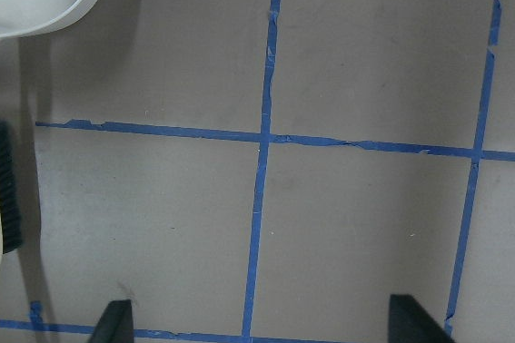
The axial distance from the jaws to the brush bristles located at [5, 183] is 29.3 centimeters.
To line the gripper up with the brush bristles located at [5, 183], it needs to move 24.9 centimeters to the left.
